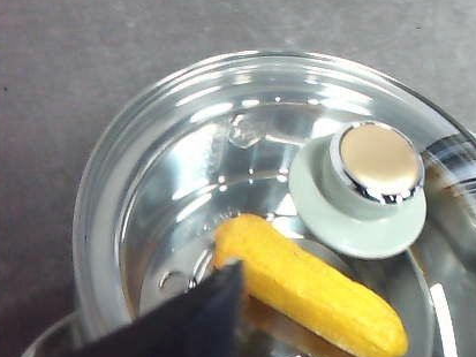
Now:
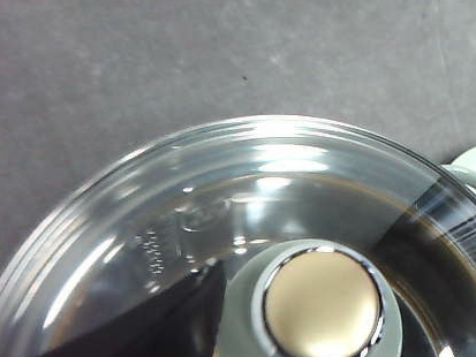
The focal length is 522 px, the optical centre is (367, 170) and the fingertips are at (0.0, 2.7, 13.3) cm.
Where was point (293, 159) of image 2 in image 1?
[332, 96]
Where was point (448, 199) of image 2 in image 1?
[462, 154]
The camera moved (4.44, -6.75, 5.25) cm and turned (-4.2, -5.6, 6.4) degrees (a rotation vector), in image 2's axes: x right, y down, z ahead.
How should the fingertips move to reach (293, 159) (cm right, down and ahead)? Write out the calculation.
In image 1: (332, 96)
Lens distortion: small
Corrected for the turn = (332, 96) rotated by (4.2, 5.6, -6.4) degrees = (373, 58)
Parallax in y = 58 - 159 = -101 px
Pixels from centre = 58 - 170 = -112 px
Depth = (focal length * move down - pixels from centre * move ahead) / parallax = (522 * (-6.75) - (-112) * 5.25) / (-101) = (-3523.5 - (-588)) / (-101) = -2935.5 / (-101) = 29.1 cm
Right of the camera = (x - centre x) * depth / focal length = (293 - 367) * 29.1 / 522 = -4.1 cm
Down from the camera = (y - centre y) * depth / focal length = (159 - 170) * 29.1 / 522 = -0.6 cm
From the fingertips = (right, down, depth) - fingertips = (-4.1, -0.6, 29.1) - (0.0, 2.7, 13.3) = (-4.1, -3.3, 15.8) cm
Between the fingers? no
